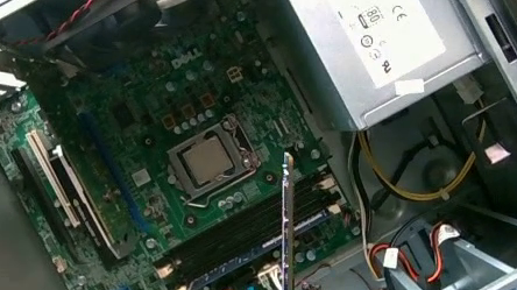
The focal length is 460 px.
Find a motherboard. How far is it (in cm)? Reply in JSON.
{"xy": [142, 163], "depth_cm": 38.8}
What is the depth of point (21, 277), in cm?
34.3
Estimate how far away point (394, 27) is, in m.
0.247
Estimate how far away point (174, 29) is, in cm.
33.0
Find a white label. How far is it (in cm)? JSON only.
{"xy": [389, 28], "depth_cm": 24.7}
